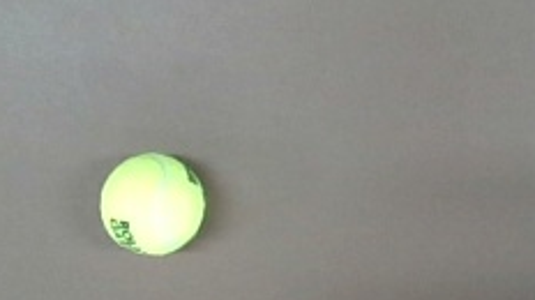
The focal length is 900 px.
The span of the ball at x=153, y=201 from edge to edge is 66 mm.
